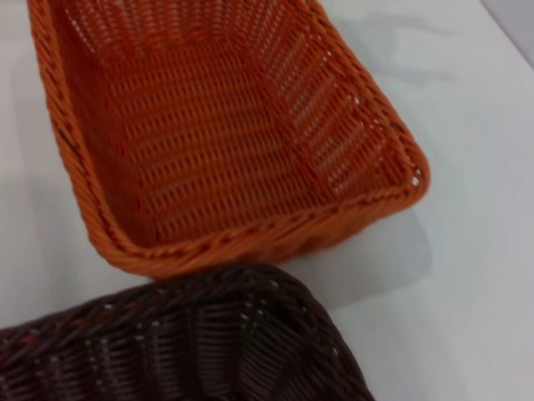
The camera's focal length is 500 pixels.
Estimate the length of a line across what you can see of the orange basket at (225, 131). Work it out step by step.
Real size ~ 20.5 cm
Opposite edges: (58, 144), (385, 98)
Apparent size = sqrt((385 - 58)**2 + (144 - 98)**2) = 330 px
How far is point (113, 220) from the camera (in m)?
0.261
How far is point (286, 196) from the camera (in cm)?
37.7
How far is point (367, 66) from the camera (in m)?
0.490
